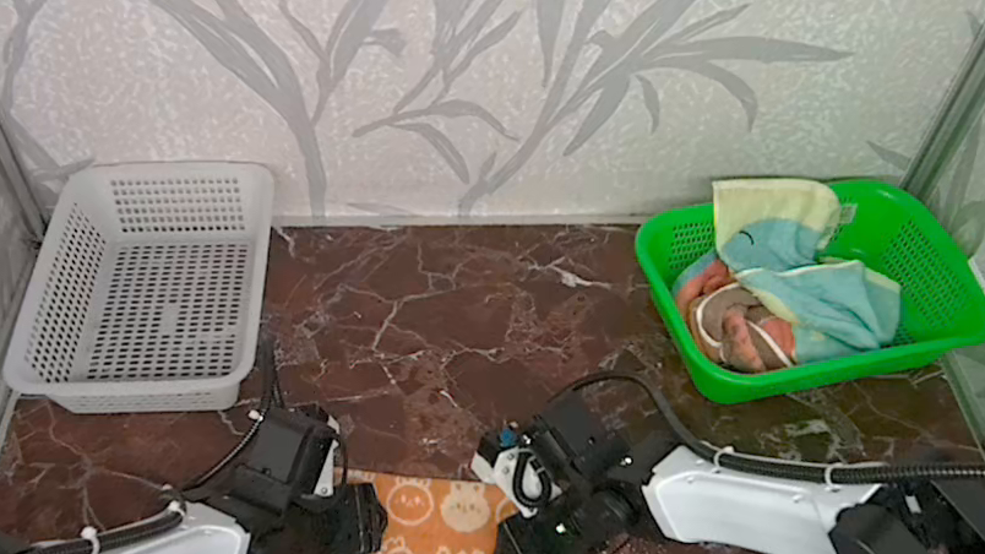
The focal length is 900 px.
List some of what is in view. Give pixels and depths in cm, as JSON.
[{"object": "blue yellow towel", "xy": [773, 234], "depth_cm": 113.8}, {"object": "brown pink striped towel", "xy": [741, 325], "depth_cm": 103.9}, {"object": "green plastic basket", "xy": [942, 308], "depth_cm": 109.5}, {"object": "white plastic basket", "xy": [146, 293], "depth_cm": 115.6}]
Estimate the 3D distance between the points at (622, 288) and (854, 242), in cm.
31.1
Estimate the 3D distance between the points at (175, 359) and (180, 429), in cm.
9.4
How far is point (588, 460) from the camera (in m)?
0.757
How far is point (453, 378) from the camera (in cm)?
108.0
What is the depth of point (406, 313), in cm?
114.9
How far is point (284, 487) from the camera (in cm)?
73.5
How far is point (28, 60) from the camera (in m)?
1.076
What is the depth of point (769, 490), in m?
0.582
